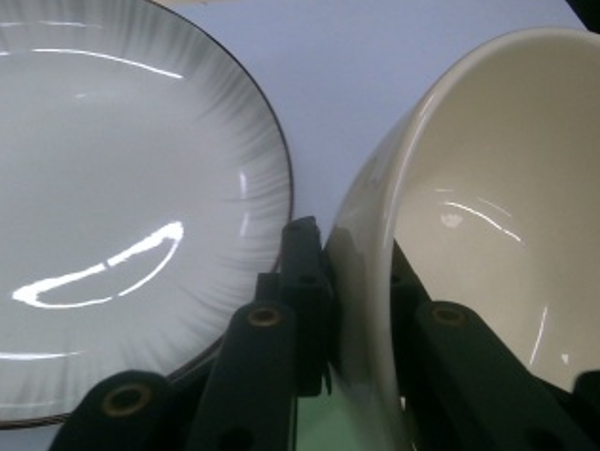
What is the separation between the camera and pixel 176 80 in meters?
0.197

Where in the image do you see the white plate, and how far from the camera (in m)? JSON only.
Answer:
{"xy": [65, 209], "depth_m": 0.166}

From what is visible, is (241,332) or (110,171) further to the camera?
(110,171)

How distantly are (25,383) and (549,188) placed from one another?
0.579 ft

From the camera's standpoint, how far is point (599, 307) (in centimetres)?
11.3

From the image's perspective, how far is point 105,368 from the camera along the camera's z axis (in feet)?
0.471

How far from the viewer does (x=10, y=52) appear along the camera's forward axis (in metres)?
0.175

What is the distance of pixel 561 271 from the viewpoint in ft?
0.395

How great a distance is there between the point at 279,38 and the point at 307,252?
8.00 inches

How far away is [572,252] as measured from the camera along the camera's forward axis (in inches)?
4.65

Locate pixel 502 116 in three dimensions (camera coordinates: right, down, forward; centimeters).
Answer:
(5.2, -2.8, 10.6)

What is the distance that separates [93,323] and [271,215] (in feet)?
0.267

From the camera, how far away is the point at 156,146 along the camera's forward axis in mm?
188

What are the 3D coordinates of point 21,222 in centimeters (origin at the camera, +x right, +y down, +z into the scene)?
(-11.0, -0.1, 15.9)

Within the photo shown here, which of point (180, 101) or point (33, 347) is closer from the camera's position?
point (33, 347)

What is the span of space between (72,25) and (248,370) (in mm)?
192

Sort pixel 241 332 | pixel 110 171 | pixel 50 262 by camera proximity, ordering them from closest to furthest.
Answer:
pixel 241 332 → pixel 50 262 → pixel 110 171

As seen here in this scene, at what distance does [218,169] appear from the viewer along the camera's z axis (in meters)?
0.192
